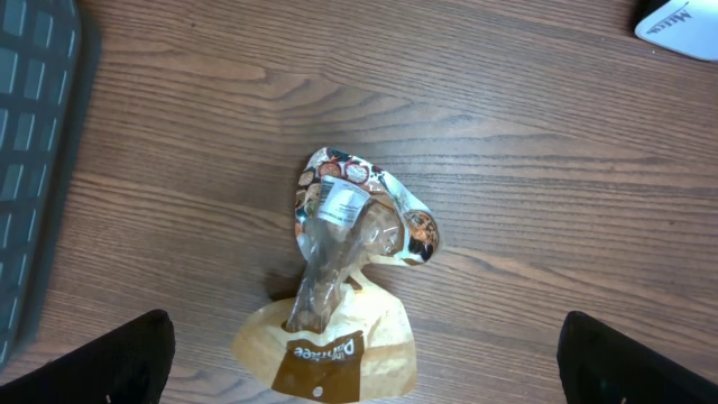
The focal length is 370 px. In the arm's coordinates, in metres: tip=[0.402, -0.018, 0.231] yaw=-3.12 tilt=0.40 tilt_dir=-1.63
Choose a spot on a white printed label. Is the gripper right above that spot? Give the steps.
White printed label: pixel (342, 200)
Where the gripper would land: (351, 232)
Gap right in the picture ≈ -0.007 m
Gap up in the picture ≈ 0.024 m
Picture right, in the arm's axes = (cos(yaw), sin(yaw)) = (cos(-3.12), sin(-3.12)) = (-1.000, -0.022)
Picture up, in the arm's axes = (-sin(yaw), cos(yaw)) = (0.022, -1.000)
Move = gap right × picture right + gap up × picture up = -0.007 × (-1.000, -0.022) + 0.024 × (0.022, -1.000) = (0.008, -0.024) m
Goal = tip + move = (0.402, -0.018) + (0.008, -0.024) = (0.410, -0.042) m
Distance to move = √(0.008² + (-0.024)²) = 0.025 m
Lined up (within 0.02 m)? 0.025 ≥ 0.02, so no
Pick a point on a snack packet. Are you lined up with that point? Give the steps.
Snack packet: pixel (325, 342)
Where the gripper would land: (351, 232)
Gap right in the picture ≈ -0.020 m
Gap up in the picture ≈ -0.090 m
Picture right, in the arm's axes = (cos(yaw), sin(yaw)) = (cos(-3.12), sin(-3.12)) = (-1.000, -0.022)
Picture up, in the arm's axes = (-sin(yaw), cos(yaw)) = (0.022, -1.000)
Move = gap right × picture right + gap up × picture up = -0.020 × (-1.000, -0.022) + (-0.090) × (0.022, -1.000) = (0.018, 0.090) m
Goal = tip + move = (0.402, -0.018) + (0.018, 0.090) = (0.420, 0.072) m
Distance to move = √(0.018² + 0.090²) = 0.092 m
Lined up (within 0.02 m)? 0.092 ≥ 0.02, so no
